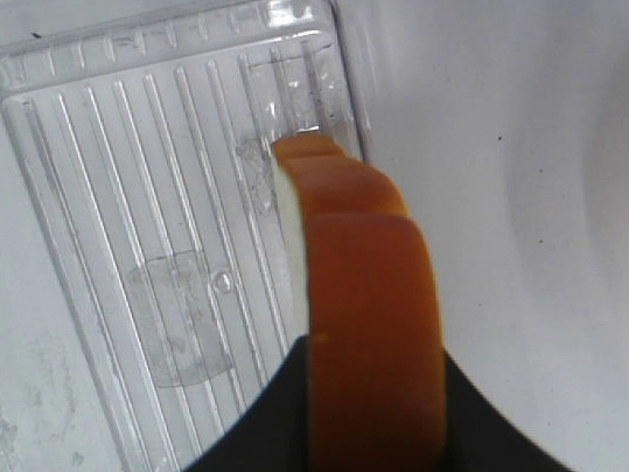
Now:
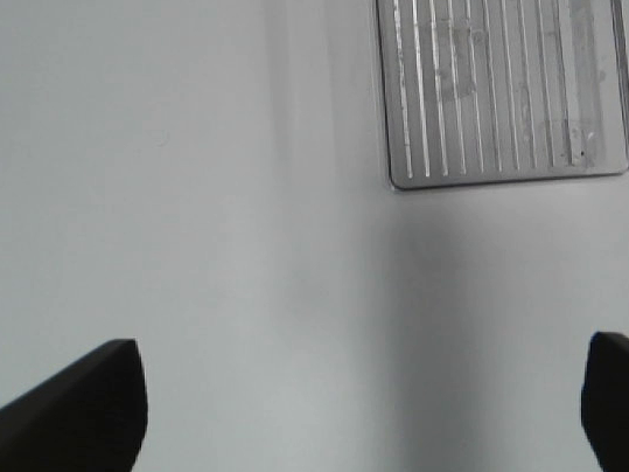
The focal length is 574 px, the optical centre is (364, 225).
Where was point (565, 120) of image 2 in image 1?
hidden
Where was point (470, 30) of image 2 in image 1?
[207, 271]
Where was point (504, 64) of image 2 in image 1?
[271, 319]
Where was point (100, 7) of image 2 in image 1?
out of view
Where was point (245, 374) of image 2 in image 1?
out of view
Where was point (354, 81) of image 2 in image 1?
[40, 368]
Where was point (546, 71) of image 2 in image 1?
hidden
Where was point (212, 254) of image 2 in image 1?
out of view
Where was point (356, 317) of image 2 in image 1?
out of view
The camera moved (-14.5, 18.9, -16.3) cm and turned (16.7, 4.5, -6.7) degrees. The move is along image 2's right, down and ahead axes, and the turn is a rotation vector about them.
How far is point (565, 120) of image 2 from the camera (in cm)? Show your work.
Match in image 1: hidden, so can't triangulate
Depth by eye ≈ 35.6 cm
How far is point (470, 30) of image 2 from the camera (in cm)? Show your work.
Match in image 1: (207, 271)
Lens distortion: small
Without the rotation = (207, 271) rotated by (-16.7, -4.5, 6.7) degrees = (130, 428)
Shift in y = 428 − 30 = 398 px
Pixels from centre = 428 − 225 = 203 px
Depth = (focal length × move down − pixels from centre × move ahead) ÷ shift = (574 × 18.9 − 203 × (-16.3)) ÷ 398 = (10848.6 − (-3308.9)) ÷ 398 = 14157.5 ÷ 398 = 35.6 cm
